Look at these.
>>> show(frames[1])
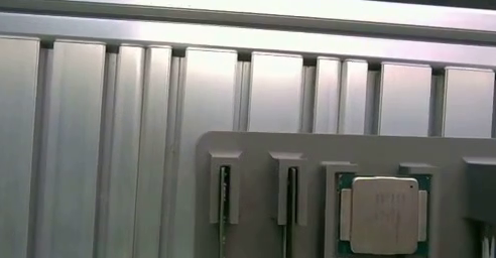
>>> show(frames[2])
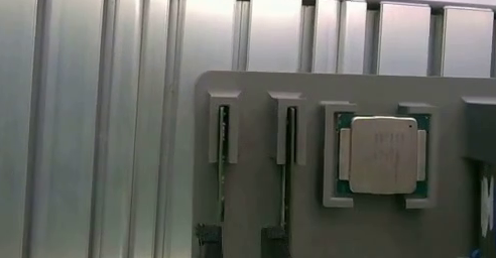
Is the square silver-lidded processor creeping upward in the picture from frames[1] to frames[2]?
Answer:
yes
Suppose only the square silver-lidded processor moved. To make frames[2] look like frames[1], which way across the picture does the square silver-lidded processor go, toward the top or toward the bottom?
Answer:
toward the bottom
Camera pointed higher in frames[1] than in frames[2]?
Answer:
yes
